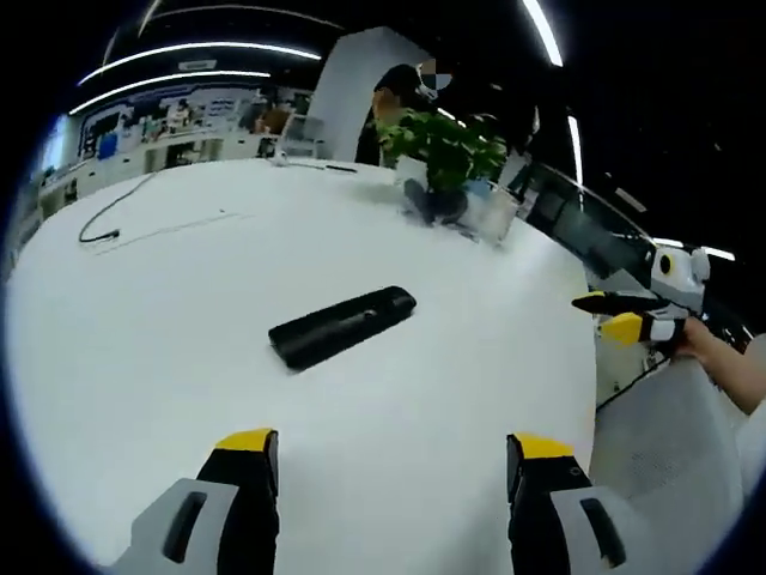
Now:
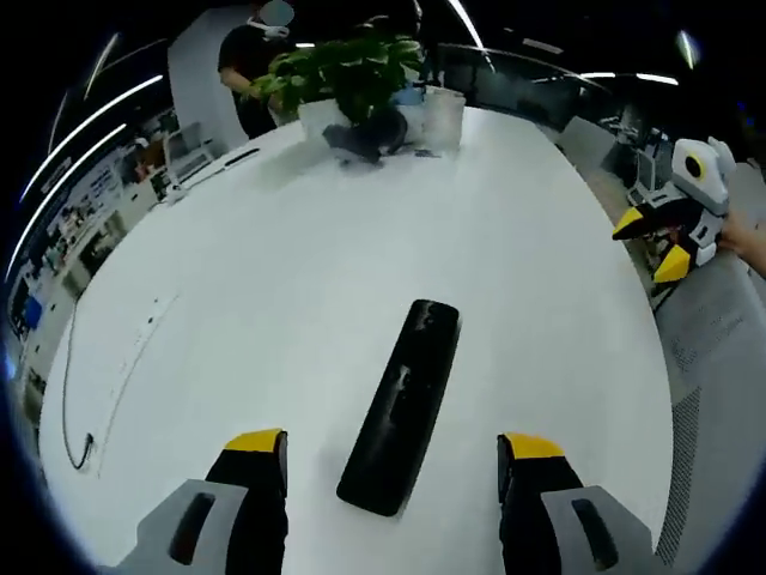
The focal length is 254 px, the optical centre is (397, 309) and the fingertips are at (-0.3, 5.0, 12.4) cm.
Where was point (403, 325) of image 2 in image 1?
[380, 290]
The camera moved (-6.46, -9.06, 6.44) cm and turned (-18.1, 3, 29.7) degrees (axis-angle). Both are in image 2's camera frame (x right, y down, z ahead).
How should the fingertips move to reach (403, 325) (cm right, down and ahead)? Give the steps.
In image 1: (380, 290)
Lens distortion: small
With the camera's turn undone = (380, 290) rotated by (18.1, -3, -29.7) degrees = (336, 224)
Parallax in y = 224 - 325 = -101 px
Pixels from centre = 224 - 309 = -85 px
Depth = (focal length * move down - pixels from centre * move ahead) / parallax = (254 * (-9.06) - (-85) * 6.44) / (-101) = (-2301.24 - (-547.4)) / (-101) = -1753.84 / (-101) = 17.4 cm
Right of the camera = (x - centre x) * depth / focal length = (403 - 397) * 17.4 / 254 = 0.4 cm
Down from the camera = (y - centre y) * depth / focal length = (325 - 309) * 17.4 / 254 = 1.1 cm
Offset = (right, down, depth) - fingertips = (0.4, 1.1, 17.4) - (-0.3, 5.0, 12.4) = (0.7, -3.9, 5.0) cm
Between the fingers? no
